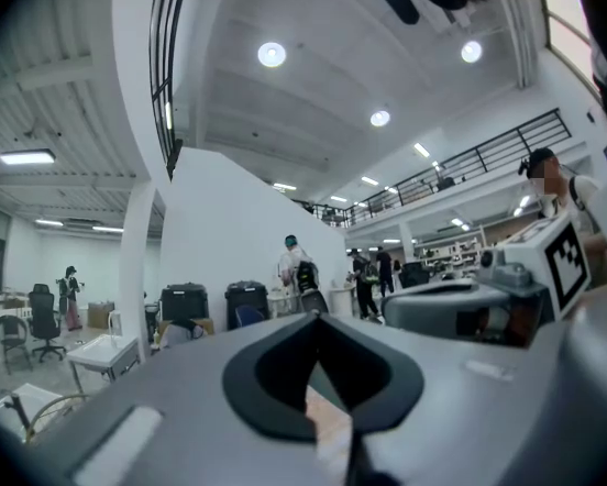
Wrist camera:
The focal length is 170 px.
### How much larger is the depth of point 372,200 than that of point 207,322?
4.31 meters

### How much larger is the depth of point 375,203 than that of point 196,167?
3.06 meters

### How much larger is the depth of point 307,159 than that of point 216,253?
3.92 meters

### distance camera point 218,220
2.76 meters

